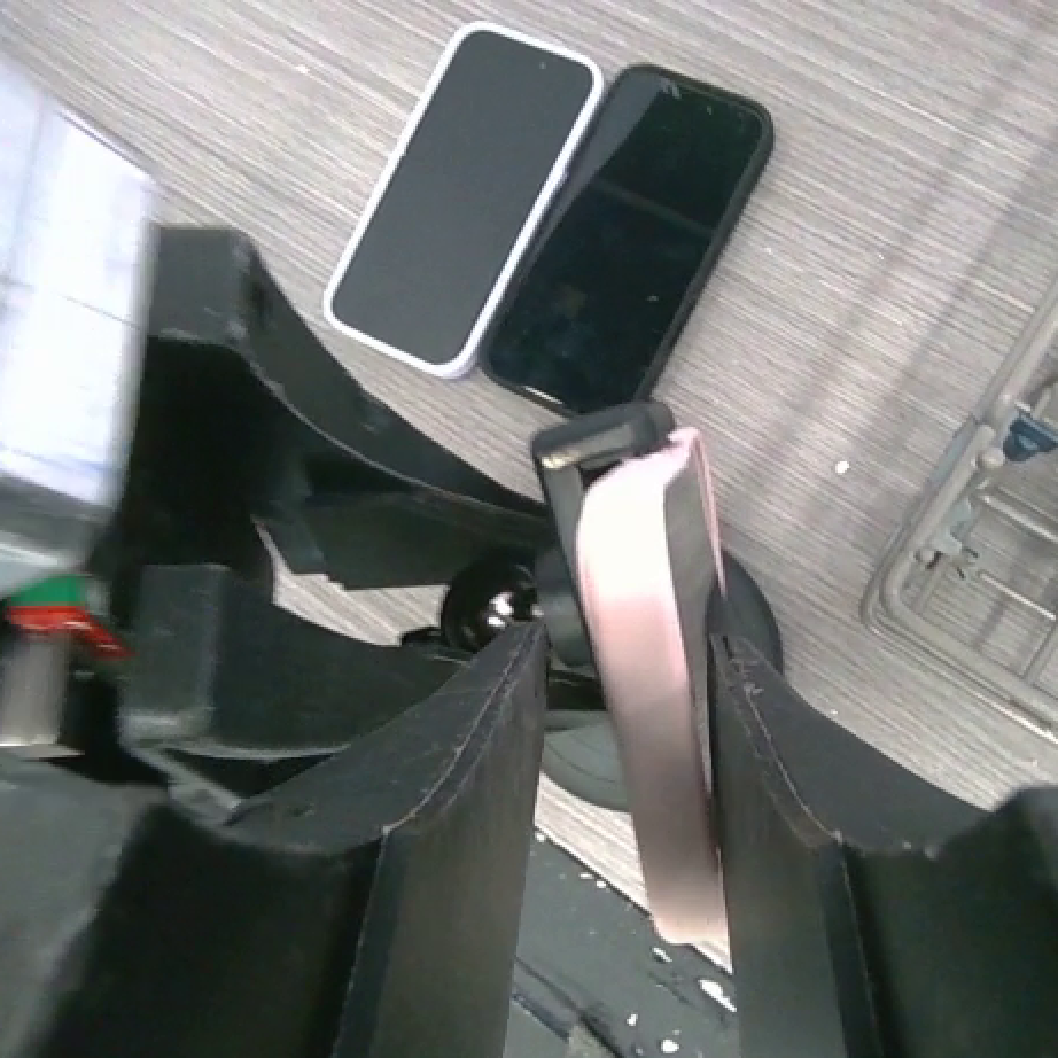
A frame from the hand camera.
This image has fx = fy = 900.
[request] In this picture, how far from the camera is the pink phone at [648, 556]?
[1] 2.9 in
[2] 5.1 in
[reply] 2
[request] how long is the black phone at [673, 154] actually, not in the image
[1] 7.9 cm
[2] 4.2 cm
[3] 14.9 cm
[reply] 3
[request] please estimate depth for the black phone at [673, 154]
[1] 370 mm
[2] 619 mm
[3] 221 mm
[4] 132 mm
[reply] 1
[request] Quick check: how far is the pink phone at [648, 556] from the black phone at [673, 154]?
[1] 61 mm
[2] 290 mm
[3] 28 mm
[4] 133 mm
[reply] 2
